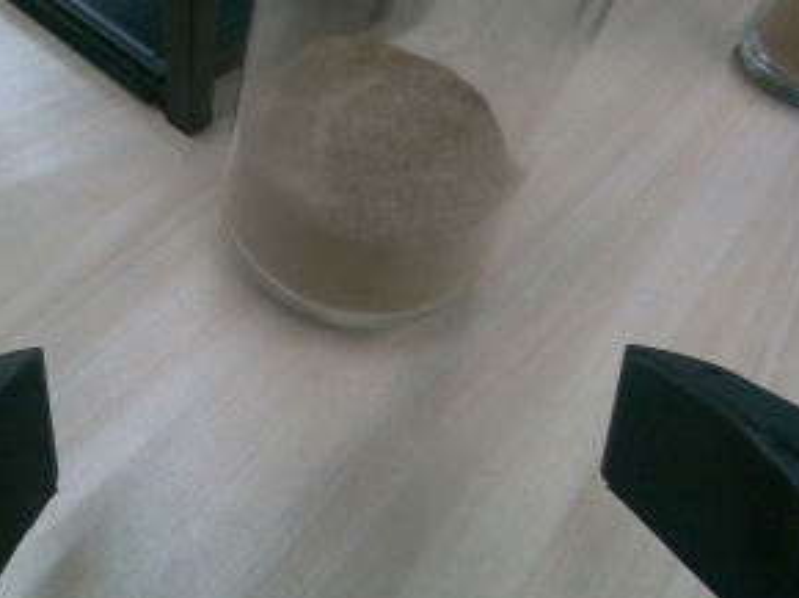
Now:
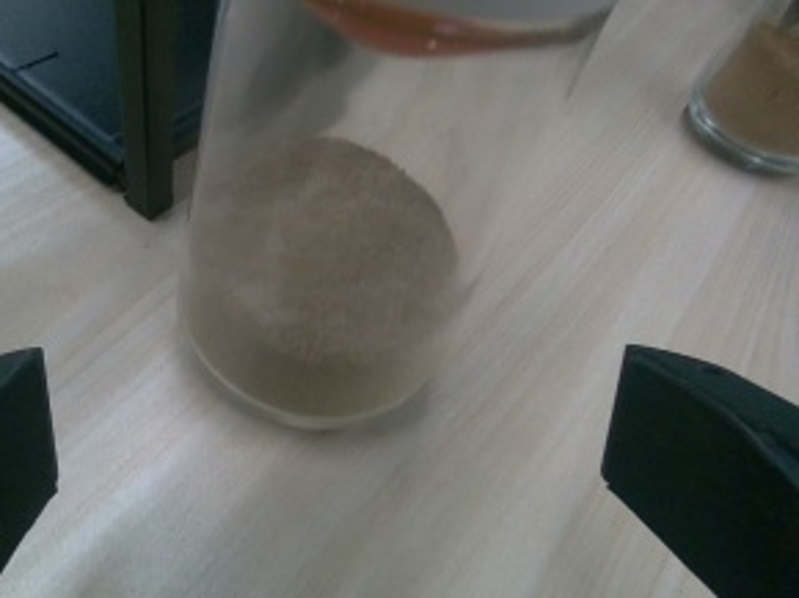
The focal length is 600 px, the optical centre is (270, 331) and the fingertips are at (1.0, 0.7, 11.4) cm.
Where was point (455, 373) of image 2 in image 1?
[497, 288]
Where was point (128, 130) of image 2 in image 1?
[171, 41]
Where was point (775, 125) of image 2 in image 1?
out of view
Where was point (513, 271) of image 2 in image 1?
[556, 196]
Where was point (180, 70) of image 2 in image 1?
out of view
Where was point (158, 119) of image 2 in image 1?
[202, 30]
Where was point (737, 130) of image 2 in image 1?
[792, 65]
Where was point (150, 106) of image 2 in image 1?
[192, 9]
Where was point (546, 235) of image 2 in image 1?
[591, 163]
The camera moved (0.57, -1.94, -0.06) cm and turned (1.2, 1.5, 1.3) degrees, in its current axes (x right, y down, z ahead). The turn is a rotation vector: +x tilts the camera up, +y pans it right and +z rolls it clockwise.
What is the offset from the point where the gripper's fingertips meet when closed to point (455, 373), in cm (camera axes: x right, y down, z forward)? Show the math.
Same point in image 1: (497, 288)
Lens distortion: small
Corrected for the turn = (497, 288) rotated by (-1.2, -1.5, -1.3) degrees = (478, 296)
Disparity in y = 296 - 373 = -77 px
Pixels from centre = 296 - 331 = -35 px
Depth = (focal length * move down - pixels from centre * move ahead) / disparity = (600 * (-1.94) - (-35) * (-0.06)) / (-77) = (-1164 - 2.1) / (-77) = -1166.1 / (-77) = 15.1 cm
Right of the camera = (x - centre x) * depth / focal length = (455 - 270) * 15.1 / 600 = 4.7 cm
Down from the camera = (y - centre y) * depth / focal length = (373 - 331) * 15.1 / 600 = 1.1 cm
From the fingertips = (right, down, depth) - fingertips = (4.7, 1.1, 15.1) - (1.0, 0.7, 11.4) = (3.7, 0.4, 3.7) cm
Between the fingers? no
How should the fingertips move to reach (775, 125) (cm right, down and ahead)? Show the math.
Same point in image 1: out of view, so can't triangulate
Estimated depth ~ 19.8 cm
Right of the camera ~ 16.8 cm
Down from the camera ~ -6.9 cm
From the fingertips = (right, down, depth) - fingertips = (16.8, -6.9, 19.8) - (1.0, 0.7, 11.4) = (15.8, -7.6, 8.4) cm
Between the fingers? no
